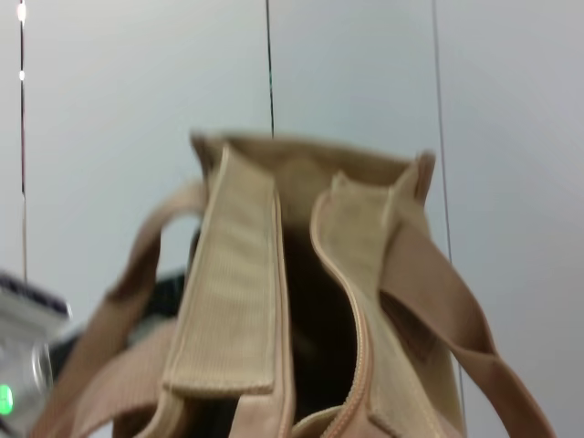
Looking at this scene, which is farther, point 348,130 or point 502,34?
point 348,130

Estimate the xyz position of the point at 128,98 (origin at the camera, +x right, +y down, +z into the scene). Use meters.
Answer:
(-0.274, -0.196, 0.896)

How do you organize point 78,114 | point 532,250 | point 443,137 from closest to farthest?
point 532,250 < point 443,137 < point 78,114

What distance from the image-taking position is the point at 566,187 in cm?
58.2

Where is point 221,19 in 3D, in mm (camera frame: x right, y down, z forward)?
(-139, -362, 1006)

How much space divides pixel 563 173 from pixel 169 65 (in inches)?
25.52

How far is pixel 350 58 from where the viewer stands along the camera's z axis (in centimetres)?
88.1

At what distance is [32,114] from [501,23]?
2.130ft

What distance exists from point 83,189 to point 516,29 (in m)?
0.633

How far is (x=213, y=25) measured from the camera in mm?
997

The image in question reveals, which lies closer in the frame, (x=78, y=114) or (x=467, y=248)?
(x=467, y=248)

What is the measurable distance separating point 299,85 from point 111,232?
0.410 m

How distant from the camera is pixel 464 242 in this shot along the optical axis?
27.12 inches

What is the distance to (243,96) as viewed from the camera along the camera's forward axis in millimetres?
1014

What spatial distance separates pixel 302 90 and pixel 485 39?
0.387m

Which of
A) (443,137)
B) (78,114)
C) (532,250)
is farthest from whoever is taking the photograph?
(78,114)

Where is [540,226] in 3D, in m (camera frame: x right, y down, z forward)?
(0.261, 0.007, 0.600)

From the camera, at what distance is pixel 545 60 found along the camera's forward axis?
60.3 cm

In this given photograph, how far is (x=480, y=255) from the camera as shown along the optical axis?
0.668 m

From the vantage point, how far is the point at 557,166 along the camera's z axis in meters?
0.589

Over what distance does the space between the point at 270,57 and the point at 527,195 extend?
0.596 meters

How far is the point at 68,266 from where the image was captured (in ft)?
2.694

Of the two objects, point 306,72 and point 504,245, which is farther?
point 306,72
